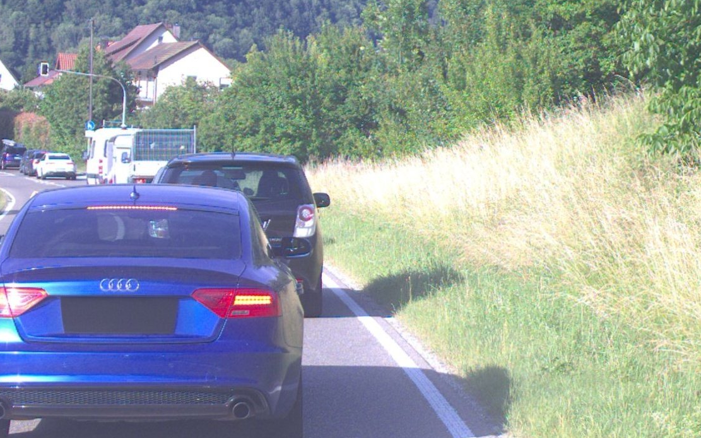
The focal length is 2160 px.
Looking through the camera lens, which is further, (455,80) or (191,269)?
(455,80)

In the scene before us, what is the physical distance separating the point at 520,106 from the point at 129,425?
134ft

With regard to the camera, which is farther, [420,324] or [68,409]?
[420,324]

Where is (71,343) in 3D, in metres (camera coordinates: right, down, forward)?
(-1.34, 0.59, 10.39)

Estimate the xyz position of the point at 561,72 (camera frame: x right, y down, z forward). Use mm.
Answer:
(4974, -3423, 50884)

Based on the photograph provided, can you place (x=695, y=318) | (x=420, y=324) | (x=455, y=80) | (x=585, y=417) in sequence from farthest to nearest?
(x=455, y=80), (x=420, y=324), (x=695, y=318), (x=585, y=417)

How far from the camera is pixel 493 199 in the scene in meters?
29.4

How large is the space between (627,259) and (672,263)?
10.5 ft

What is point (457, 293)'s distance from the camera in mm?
22164

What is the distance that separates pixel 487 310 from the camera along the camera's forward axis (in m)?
19.6

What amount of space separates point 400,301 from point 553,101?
26925 millimetres

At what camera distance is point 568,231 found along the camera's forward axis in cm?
2388

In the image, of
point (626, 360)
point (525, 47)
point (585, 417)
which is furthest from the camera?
point (525, 47)

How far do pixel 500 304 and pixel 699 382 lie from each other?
6396 millimetres

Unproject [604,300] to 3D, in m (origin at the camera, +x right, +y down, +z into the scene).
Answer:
(2.23, 0.71, 18.99)

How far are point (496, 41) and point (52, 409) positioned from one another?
47.3 meters

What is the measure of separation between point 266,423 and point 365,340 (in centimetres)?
777

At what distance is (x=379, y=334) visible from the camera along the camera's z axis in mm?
19195

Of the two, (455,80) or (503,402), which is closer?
(503,402)

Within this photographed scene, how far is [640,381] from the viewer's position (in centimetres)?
1323

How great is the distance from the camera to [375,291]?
1015 inches

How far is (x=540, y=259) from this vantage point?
78.7 ft

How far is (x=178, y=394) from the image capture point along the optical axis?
33.8ft
